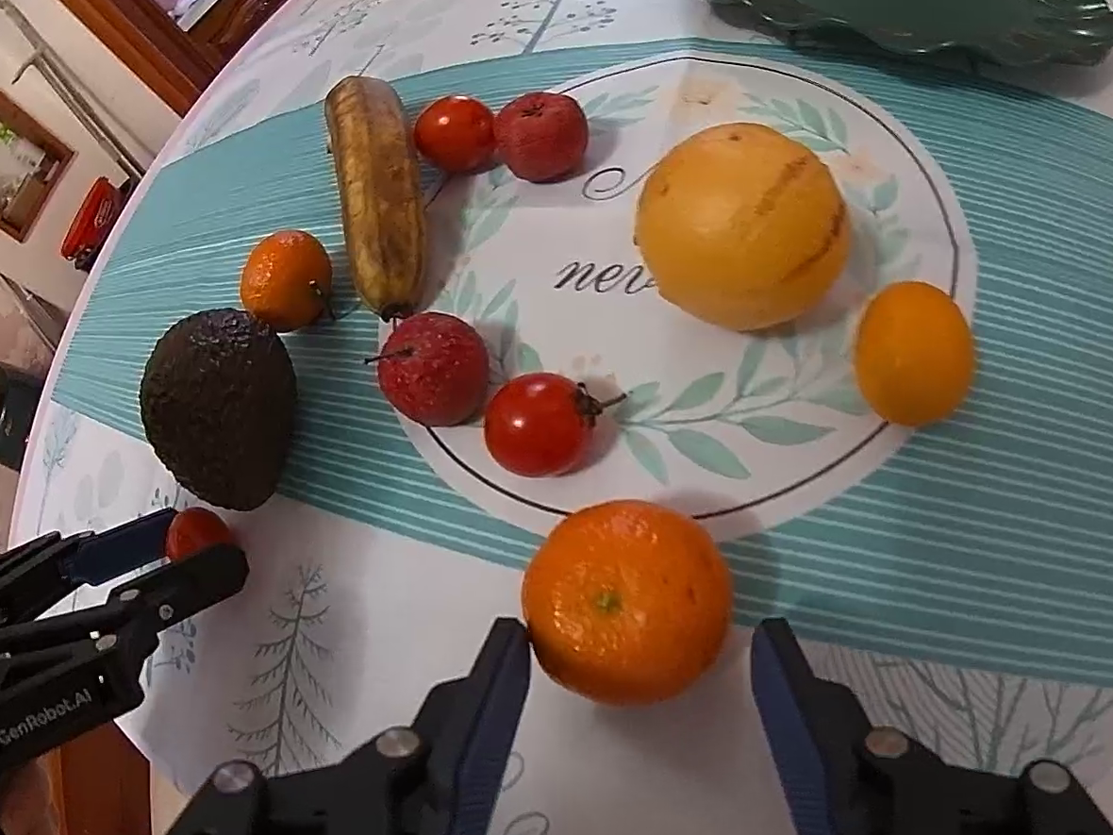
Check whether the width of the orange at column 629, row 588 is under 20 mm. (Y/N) N
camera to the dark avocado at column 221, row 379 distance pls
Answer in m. Approximately 0.143 m.
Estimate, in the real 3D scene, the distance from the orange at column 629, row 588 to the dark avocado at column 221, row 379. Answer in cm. I get 14.2 cm.
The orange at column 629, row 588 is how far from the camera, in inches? Looks like 4.4 in.
